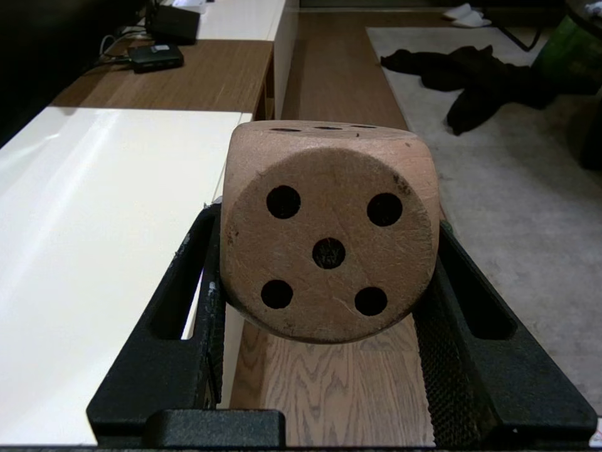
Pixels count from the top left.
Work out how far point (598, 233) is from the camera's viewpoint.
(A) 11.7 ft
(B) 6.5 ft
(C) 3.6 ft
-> C
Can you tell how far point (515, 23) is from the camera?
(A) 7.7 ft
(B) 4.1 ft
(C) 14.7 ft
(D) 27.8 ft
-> A
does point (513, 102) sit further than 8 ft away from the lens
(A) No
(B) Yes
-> A
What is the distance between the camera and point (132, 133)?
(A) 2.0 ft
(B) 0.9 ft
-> A
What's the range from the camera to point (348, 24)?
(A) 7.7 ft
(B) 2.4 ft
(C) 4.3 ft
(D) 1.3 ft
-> A
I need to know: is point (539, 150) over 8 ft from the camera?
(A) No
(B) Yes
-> A
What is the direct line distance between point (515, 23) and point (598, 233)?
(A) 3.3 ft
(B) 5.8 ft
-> B
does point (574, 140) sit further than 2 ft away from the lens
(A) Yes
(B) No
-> A
